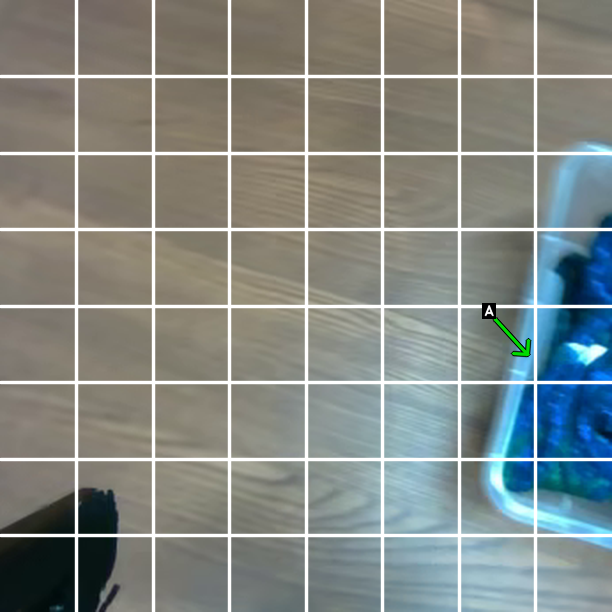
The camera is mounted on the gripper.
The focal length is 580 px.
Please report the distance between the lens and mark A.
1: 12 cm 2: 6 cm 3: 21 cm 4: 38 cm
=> 4
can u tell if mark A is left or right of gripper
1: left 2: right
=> 2
